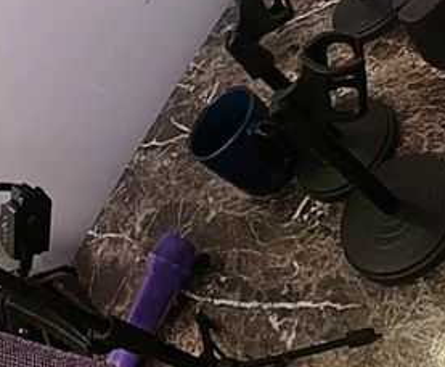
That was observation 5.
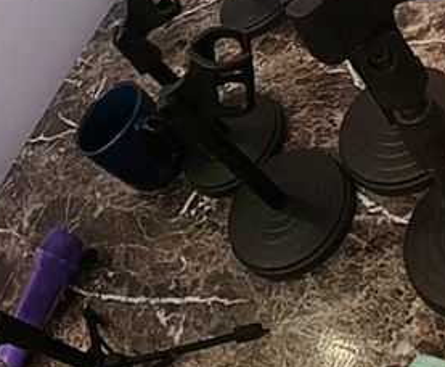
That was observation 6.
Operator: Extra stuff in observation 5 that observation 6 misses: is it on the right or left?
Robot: left
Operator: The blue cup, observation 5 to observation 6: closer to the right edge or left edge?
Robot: left edge
